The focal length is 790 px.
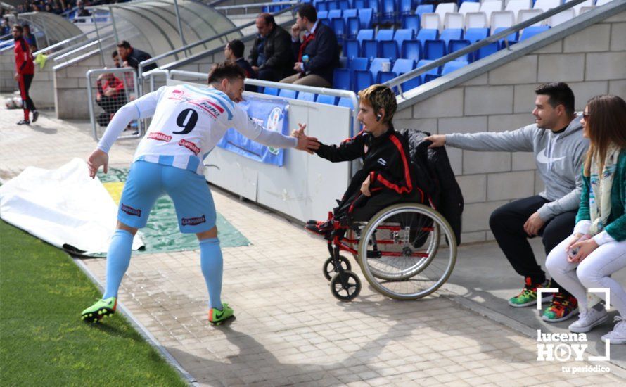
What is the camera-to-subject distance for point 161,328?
5348 mm

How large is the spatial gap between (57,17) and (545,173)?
22.0 metres

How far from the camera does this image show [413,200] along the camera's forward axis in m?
5.83

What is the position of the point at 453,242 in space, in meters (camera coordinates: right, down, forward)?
(1.04, 0.36, 5.84)

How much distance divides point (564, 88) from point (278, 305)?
8.44ft

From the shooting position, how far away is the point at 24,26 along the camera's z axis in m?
24.1

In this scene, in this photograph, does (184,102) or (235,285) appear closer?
(184,102)

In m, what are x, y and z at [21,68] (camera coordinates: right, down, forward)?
(-6.53, -2.80, 17.59)

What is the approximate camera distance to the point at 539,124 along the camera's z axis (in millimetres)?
5539

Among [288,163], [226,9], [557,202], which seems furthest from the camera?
[226,9]

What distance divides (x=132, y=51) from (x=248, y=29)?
7.86ft

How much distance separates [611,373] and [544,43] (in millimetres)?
3859

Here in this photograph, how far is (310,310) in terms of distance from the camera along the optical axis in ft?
18.7

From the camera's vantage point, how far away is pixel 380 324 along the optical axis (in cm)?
541

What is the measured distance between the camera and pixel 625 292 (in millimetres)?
5117

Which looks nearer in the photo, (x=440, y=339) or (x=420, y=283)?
(x=440, y=339)

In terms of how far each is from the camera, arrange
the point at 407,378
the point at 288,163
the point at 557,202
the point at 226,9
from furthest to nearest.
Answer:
1. the point at 226,9
2. the point at 288,163
3. the point at 557,202
4. the point at 407,378

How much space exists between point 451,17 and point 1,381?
8131 millimetres

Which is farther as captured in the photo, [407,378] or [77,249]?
[77,249]

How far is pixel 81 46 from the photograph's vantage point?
21312 millimetres

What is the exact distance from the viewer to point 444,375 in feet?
14.9

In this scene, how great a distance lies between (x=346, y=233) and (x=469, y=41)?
434 cm

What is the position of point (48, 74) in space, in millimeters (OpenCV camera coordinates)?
(-7227, -3243, 21484)
